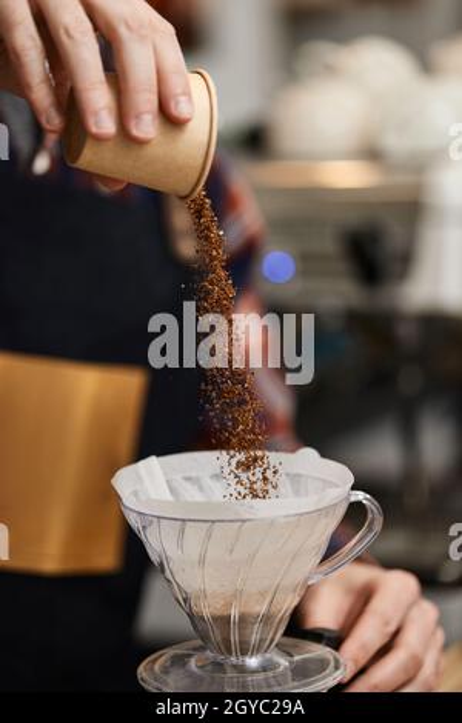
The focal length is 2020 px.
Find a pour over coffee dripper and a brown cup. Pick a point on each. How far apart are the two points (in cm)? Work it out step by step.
Pour over coffee dripper: at (244, 569), depth ≈ 93.1 cm
Brown cup: at (157, 156), depth ≈ 93.9 cm
Gap in the image plane ≈ 19.6 cm
Depth gap = 93.9 - 93.1 = 0.8 cm
Straight-line distance = √(gap in the image plane² + depth gap²) = √(19.6² + 0.8²) = 19.6 cm
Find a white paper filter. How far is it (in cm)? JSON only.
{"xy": [211, 488], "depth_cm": 98.1}
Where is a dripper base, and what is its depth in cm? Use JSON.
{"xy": [244, 671], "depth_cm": 96.8}
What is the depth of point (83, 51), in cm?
95.7
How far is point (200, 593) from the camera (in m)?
0.945
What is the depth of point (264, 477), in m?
0.973
